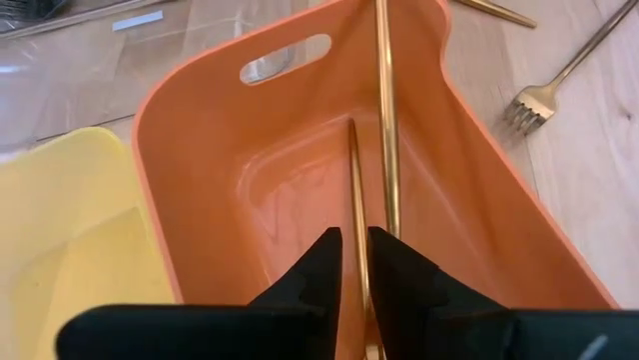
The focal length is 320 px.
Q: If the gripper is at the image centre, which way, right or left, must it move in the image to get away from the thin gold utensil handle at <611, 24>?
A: Left
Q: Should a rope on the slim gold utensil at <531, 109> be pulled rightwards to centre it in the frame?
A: No
